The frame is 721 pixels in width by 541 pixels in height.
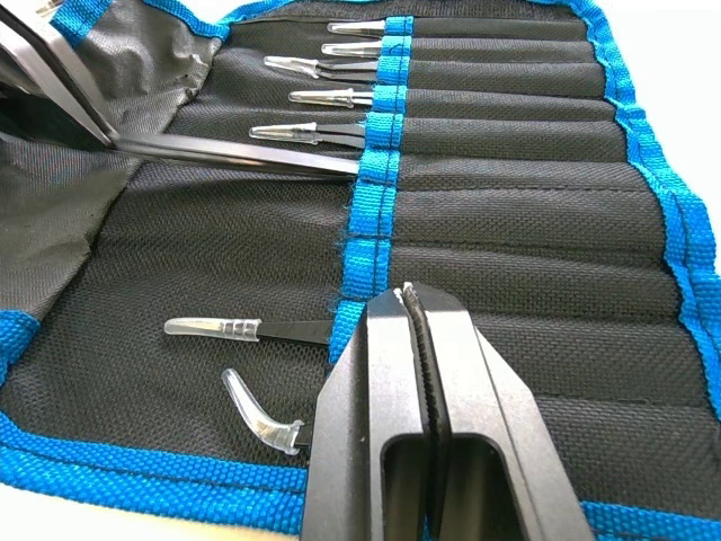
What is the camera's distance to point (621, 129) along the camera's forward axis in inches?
6.38

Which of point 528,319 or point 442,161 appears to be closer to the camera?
point 528,319

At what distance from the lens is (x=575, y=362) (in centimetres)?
10.9

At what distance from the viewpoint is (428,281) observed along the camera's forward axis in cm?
12.4

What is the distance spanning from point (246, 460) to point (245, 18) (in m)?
0.213

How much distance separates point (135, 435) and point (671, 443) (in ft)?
0.411

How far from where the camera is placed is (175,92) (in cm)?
19.2

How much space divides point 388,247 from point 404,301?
0.149 feet

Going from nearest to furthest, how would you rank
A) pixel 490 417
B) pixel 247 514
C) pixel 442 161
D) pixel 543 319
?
1. pixel 490 417
2. pixel 247 514
3. pixel 543 319
4. pixel 442 161

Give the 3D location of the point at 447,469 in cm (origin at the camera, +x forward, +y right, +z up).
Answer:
(6.0, 1.2, -2.8)

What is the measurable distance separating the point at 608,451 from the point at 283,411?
0.075 m

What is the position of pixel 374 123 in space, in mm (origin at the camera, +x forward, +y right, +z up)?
(167, 5, 54)

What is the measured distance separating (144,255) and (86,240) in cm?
2.1

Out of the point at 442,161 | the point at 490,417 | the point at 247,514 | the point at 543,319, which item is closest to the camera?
the point at 490,417

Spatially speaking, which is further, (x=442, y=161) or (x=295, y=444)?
(x=442, y=161)

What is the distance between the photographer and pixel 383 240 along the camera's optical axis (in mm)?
133

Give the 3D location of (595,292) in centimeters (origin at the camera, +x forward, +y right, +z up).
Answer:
(11.9, 6.4, -0.7)

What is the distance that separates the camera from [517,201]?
0.135 m

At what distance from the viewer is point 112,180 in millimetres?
158

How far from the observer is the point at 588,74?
0.608ft

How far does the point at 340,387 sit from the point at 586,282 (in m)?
0.086

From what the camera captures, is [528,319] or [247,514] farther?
[528,319]

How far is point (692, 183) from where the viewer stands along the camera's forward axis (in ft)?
0.467
